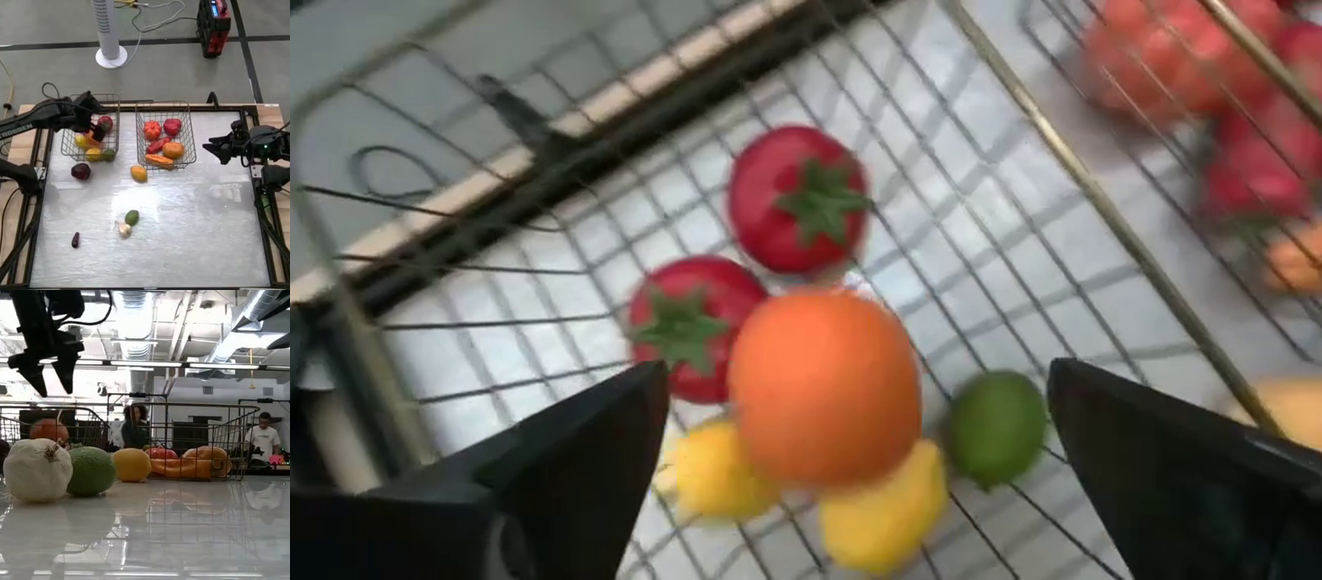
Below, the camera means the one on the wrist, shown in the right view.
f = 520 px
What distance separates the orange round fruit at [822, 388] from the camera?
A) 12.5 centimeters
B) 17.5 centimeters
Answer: B
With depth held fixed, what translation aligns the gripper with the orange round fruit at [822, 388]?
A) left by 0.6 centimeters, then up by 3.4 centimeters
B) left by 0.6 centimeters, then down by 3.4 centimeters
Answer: B
